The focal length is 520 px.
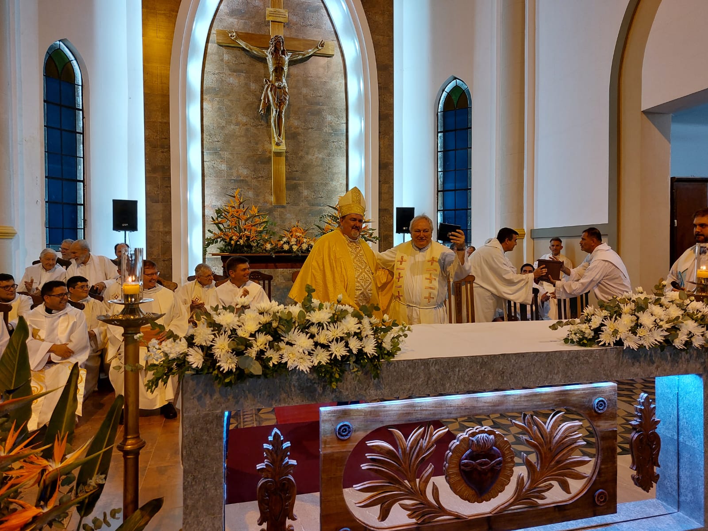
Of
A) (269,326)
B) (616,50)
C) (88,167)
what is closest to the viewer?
(269,326)

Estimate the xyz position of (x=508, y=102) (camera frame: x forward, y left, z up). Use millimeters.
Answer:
(9859, -2929, 3097)

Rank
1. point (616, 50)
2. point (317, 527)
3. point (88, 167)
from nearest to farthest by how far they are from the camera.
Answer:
point (317, 527) → point (616, 50) → point (88, 167)

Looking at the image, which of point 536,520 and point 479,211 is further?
point 479,211

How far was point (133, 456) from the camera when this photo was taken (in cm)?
211

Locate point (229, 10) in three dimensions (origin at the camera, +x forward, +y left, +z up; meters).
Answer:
(11.50, 2.76, 5.65)

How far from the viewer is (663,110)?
7.35 meters

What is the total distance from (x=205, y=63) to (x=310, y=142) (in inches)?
110

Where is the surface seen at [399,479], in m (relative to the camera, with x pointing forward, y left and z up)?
(2.13, -0.19, -0.88)

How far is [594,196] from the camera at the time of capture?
806 cm

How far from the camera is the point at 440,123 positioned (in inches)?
473

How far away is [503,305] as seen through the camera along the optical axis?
6.41 metres

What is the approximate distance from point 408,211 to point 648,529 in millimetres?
9511

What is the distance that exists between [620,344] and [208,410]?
1826 mm

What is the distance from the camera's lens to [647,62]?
288 inches

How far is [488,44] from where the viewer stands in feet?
35.5

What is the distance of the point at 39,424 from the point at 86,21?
8.75 m

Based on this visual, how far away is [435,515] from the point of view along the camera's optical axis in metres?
2.17

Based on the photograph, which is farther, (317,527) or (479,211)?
(479,211)

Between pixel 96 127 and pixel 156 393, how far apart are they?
7673 millimetres

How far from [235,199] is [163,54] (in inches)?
150

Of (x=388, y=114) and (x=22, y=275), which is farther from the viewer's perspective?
(x=388, y=114)

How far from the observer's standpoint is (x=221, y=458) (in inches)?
75.7
